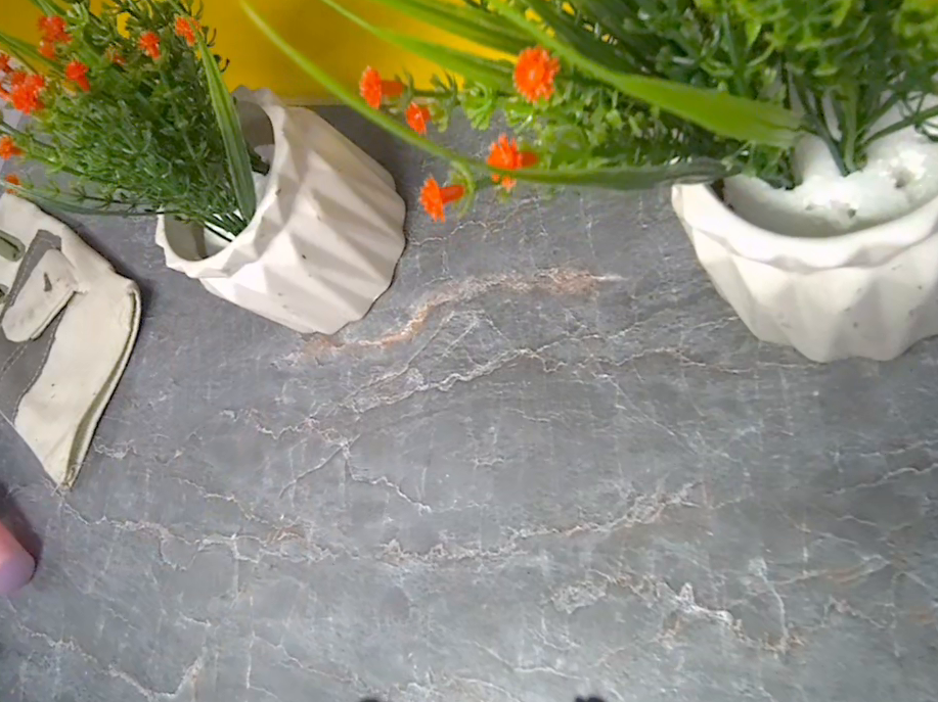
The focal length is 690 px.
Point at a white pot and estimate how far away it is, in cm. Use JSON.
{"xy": [314, 255], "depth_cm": 29.4}
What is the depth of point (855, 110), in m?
0.152
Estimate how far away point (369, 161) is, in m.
0.334
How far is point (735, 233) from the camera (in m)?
0.174
